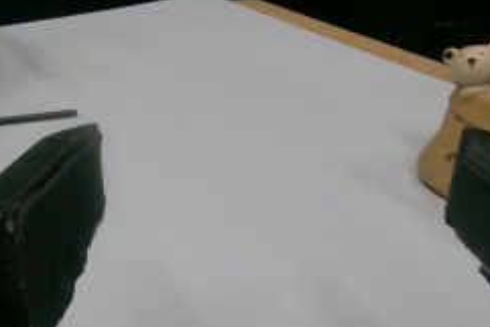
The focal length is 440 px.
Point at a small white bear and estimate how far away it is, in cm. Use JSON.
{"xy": [474, 61], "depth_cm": 25.5}
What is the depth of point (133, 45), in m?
0.52
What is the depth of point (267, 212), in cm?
28.2
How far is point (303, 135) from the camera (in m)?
0.36
